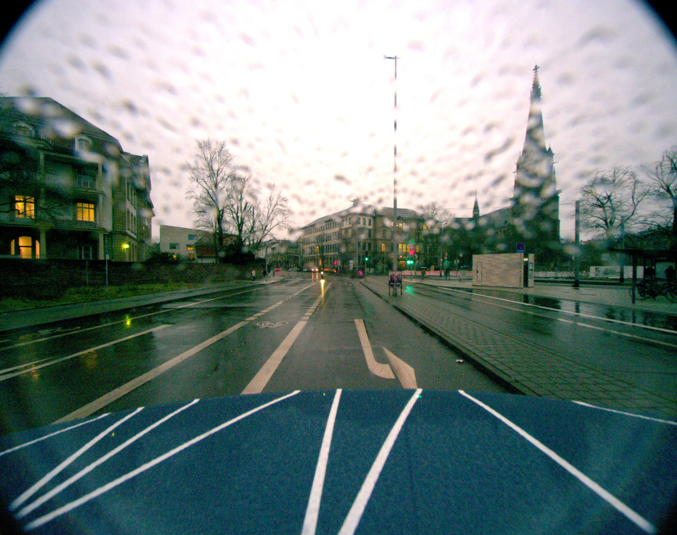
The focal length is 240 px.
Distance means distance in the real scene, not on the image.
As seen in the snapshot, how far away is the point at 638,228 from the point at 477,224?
30.7 m

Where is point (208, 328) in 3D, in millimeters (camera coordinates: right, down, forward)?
(-3931, 1744, 7088)

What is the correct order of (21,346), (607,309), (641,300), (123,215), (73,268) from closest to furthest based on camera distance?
(21,346) → (607,309) → (641,300) → (73,268) → (123,215)

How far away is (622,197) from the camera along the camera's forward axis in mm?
45376

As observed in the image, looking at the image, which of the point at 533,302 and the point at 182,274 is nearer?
the point at 533,302

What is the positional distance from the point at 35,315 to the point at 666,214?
66.8 m

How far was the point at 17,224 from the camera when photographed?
2448 centimetres

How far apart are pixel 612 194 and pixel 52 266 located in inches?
3167

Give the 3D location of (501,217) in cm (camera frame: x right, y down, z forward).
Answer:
(1083, -354, 1595)

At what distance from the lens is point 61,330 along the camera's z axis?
293 inches

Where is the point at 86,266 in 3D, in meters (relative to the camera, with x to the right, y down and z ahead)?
(-21.93, -0.32, 20.57)

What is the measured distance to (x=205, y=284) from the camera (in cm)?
2427

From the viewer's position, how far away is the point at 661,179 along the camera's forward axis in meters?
37.6

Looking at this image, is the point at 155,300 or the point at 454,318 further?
the point at 155,300

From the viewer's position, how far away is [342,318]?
808 cm

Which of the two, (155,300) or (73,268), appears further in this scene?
(73,268)

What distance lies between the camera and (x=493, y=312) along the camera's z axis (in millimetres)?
19799

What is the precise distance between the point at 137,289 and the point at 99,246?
22380 millimetres

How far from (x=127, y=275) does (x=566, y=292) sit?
120 ft

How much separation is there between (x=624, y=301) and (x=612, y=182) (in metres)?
45.7

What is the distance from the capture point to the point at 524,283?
1851 cm

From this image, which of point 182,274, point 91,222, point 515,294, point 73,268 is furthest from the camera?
point 91,222

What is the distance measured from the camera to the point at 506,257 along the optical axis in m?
19.2
